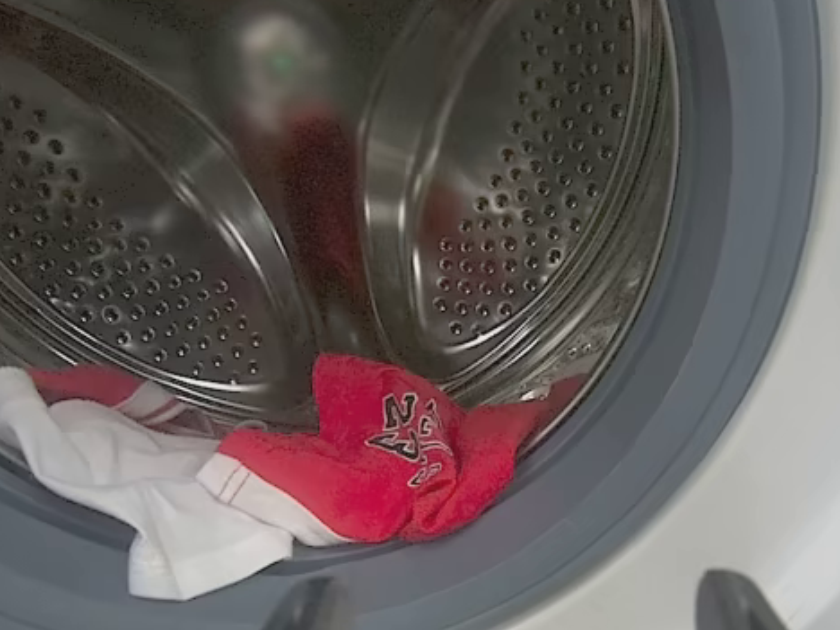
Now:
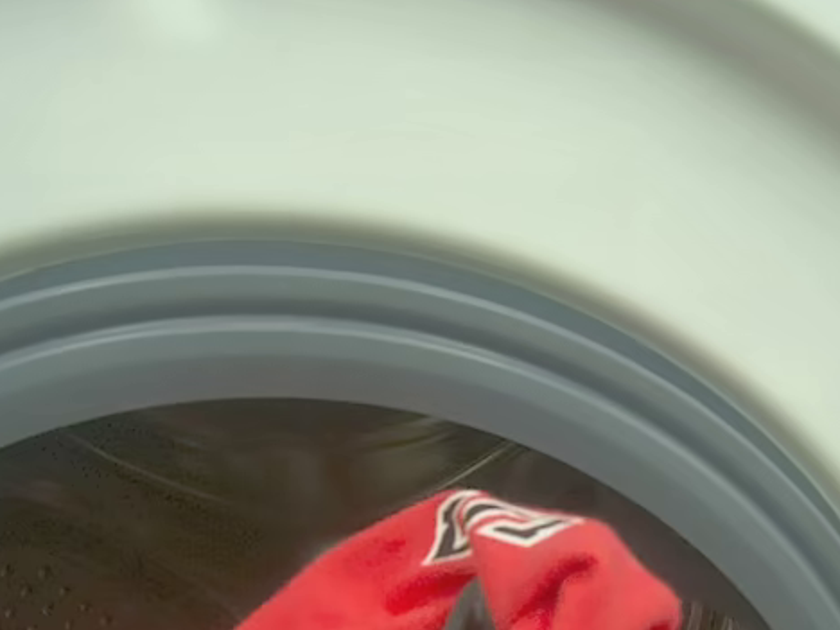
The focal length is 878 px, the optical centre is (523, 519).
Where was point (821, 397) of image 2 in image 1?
out of view
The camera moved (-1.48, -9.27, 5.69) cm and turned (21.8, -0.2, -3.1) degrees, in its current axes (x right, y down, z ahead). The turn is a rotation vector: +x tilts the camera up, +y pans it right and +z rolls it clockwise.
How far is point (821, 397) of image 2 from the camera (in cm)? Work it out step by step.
In image 1: out of view, so can't triangulate
Depth ≈ 17.3 cm
